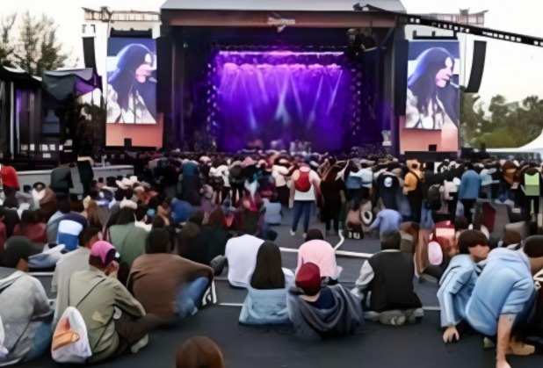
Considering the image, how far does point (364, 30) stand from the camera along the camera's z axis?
33438 mm

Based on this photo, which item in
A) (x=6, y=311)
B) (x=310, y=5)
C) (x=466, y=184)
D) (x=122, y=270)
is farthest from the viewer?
(x=310, y=5)

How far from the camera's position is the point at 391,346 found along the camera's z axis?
24.0 feet

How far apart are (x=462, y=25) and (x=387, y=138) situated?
45.2ft

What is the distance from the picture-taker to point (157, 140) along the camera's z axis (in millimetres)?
34156

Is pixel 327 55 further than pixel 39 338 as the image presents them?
Yes

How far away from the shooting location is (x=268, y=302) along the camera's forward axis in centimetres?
808

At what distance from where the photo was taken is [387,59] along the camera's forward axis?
34906mm

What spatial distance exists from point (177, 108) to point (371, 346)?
28166 mm

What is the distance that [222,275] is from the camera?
10781 mm

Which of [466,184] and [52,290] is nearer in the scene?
[52,290]

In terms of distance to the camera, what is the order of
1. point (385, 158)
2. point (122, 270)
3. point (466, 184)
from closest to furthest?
point (122, 270)
point (466, 184)
point (385, 158)

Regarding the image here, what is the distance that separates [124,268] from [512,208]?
34.5 ft

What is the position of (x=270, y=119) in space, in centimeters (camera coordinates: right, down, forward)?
(-5, -252, 3491)

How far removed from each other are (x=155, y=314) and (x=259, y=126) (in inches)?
1076

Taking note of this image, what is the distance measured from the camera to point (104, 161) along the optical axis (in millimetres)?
30781

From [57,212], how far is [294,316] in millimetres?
5358

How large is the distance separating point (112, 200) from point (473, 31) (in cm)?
1037

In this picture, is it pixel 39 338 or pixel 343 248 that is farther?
pixel 343 248

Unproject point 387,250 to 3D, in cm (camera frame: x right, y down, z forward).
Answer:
(106, 61, 811)

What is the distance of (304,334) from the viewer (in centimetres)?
757

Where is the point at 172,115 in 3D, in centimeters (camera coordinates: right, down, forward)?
(-380, -264, 3416)

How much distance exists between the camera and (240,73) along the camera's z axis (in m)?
35.8
